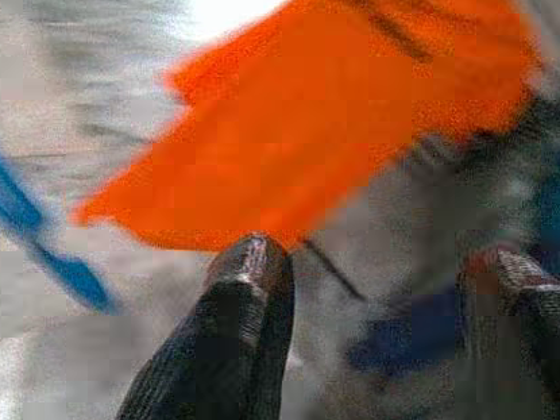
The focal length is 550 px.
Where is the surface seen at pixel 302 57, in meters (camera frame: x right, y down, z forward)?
(0.026, -0.167, 0.615)

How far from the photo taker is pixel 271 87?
2.109ft

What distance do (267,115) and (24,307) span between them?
0.50 meters

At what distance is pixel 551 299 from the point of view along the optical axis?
0.07m

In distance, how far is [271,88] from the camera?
2.116 feet

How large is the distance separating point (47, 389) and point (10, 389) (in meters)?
0.05

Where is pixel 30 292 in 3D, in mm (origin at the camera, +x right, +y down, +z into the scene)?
(-389, 130, 884)

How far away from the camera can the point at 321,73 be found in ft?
2.11

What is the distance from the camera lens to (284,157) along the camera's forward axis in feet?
2.49

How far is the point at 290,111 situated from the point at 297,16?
0.450 feet

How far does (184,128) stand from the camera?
669 millimetres

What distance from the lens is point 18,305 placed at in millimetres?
866

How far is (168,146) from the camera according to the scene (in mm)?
687

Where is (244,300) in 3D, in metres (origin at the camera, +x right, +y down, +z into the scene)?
(-0.005, 0.012, 0.073)

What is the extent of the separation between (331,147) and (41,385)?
1.817 feet

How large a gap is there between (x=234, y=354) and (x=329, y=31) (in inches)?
22.57

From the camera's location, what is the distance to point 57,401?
0.83 m
